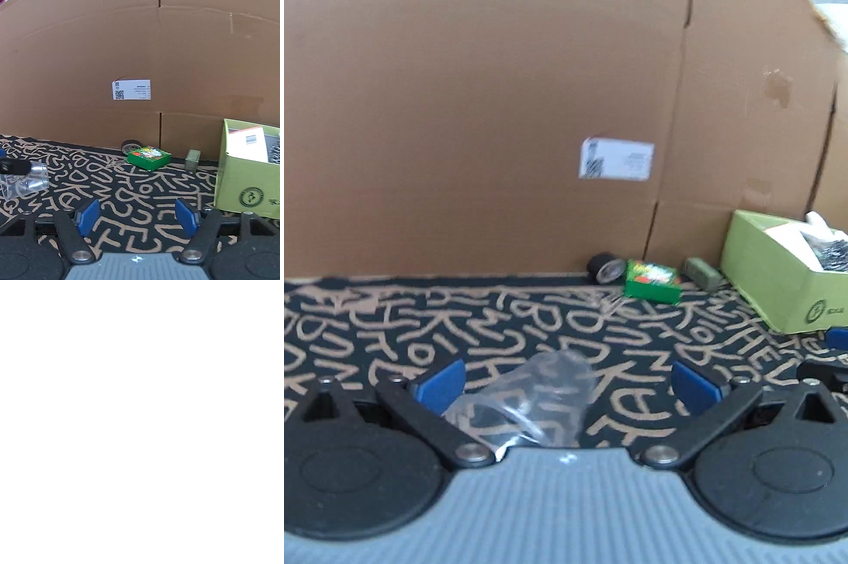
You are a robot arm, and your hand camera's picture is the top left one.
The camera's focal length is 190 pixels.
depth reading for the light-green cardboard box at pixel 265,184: 0.19 m
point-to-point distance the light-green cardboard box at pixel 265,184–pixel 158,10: 0.34 m
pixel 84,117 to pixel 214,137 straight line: 0.29 m
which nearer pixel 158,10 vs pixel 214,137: Pixel 158,10
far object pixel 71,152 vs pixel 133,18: Pixel 71,152
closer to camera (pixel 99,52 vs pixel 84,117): Pixel 99,52
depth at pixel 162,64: 0.33 m
